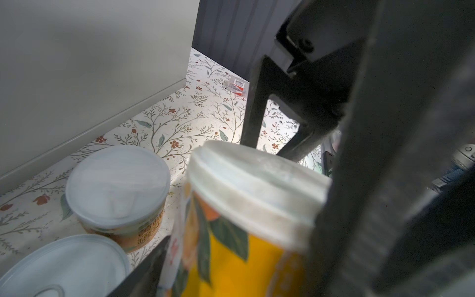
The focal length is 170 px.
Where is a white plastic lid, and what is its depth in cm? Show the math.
Position in the image: (117, 186)
Endpoints: (107, 148), (129, 224)
Span in pixels = sqrt((129 - 107)**2 + (224 - 148)**2) = 79 px
Actual span ~ 7.1 cm
Depth = focal length * actual span / span in pixels = 170 * 7.1 / 79 = 15.3 cm
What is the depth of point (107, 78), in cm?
22.0
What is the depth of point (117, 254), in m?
0.132
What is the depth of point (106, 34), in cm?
19.2
